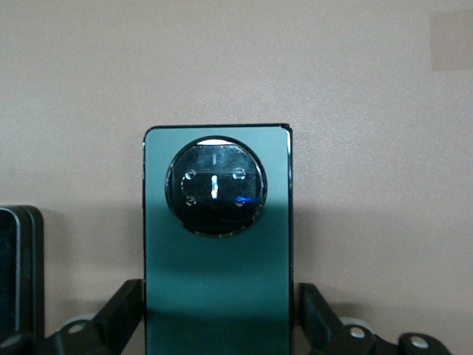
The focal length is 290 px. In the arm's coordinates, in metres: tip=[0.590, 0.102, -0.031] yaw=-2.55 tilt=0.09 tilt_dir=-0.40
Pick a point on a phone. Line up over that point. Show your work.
Phone: at (217, 181)
Where the gripper would land: (220, 289)
Gap right in the image ≈ 0.005 m
Gap up in the image ≈ 0.063 m
Image right, in the arm's axes = (cos(yaw), sin(yaw)) = (cos(-2.55), sin(-2.55)) = (-0.830, -0.558)
Image up, in the arm's axes = (-sin(yaw), cos(yaw)) = (0.558, -0.830)
Move = gap right × image right + gap up × image up = 0.005 × (-0.830, -0.558) + 0.063 × (0.558, -0.830) = (0.031, -0.055) m
New position = tip + move = (0.590, 0.102) + (0.031, -0.055) = (0.621, 0.047) m
Length of the move = √(0.031² + (-0.055)²) = 0.063 m
Lined up before the move (within 0.02 m)? 0.063 ≥ 0.02, so no
